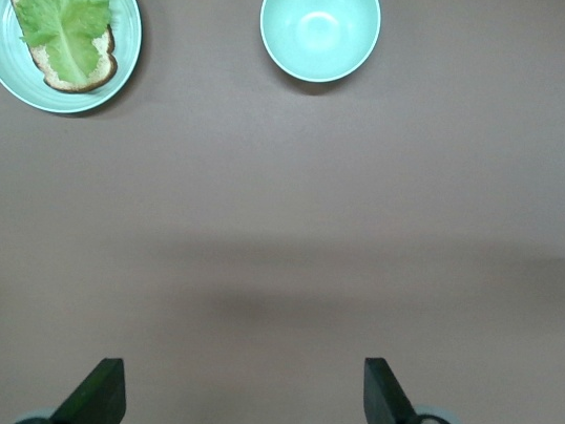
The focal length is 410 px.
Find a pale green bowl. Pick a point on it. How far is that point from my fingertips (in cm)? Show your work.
Where the fingertips would meet: at (245, 367), depth ≈ 16.4 cm
Pale green bowl: at (320, 12), depth ≈ 49.2 cm
Ahead = object depth - fingertip depth = 49.2 - 16.4 = 32.8 cm
Right of the fingertips ≈ 7.1 cm
Down from the fingertips ≈ -30.7 cm
Distance = sqrt(ahead^2 + right^2 + down^2) = sqrt(32.8^2 + 7.1^2 + (-30.7)^2) = 45.5 cm
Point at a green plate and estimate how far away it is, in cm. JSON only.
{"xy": [5, 51], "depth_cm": 50.7}
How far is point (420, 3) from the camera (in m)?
0.501
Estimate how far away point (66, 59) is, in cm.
47.7
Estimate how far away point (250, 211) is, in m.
0.544
